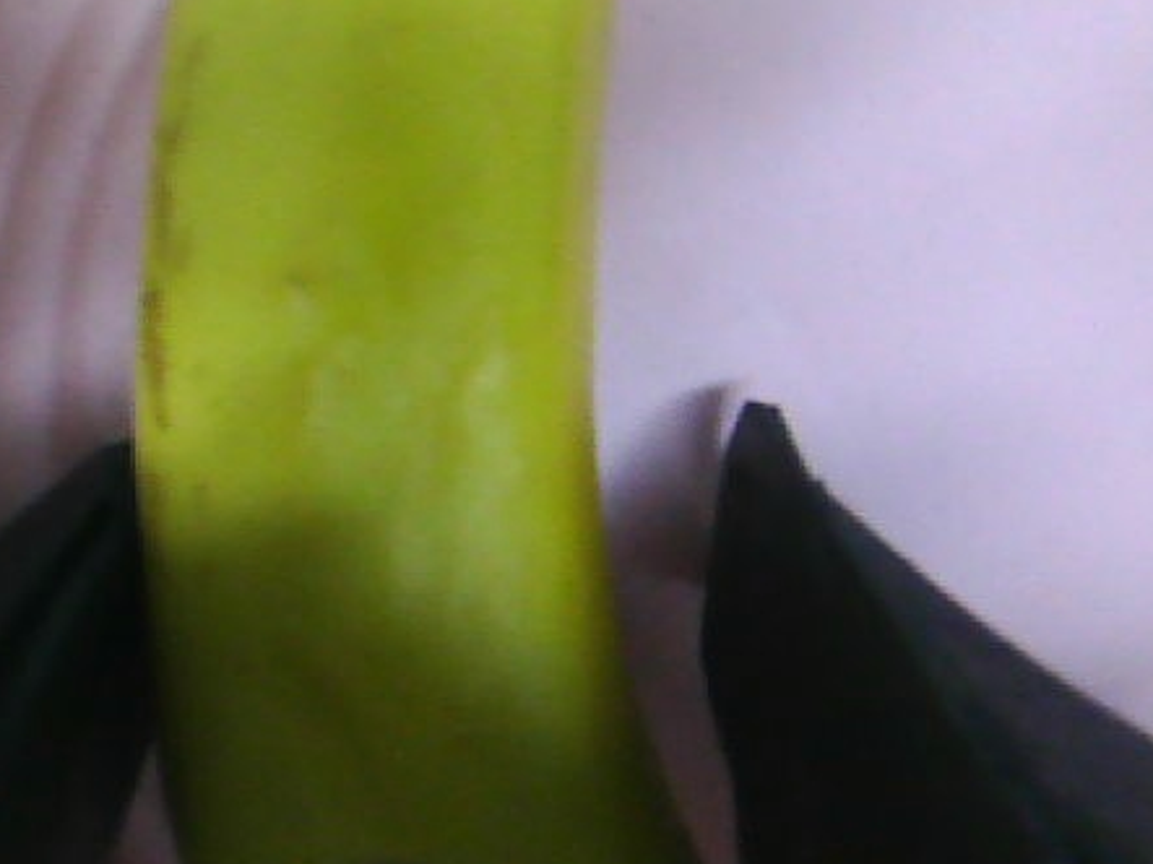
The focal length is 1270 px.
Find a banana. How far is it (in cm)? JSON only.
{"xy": [394, 352], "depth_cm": 9.5}
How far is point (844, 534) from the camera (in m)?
0.102
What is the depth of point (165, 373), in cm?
9.8
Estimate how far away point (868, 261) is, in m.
0.141
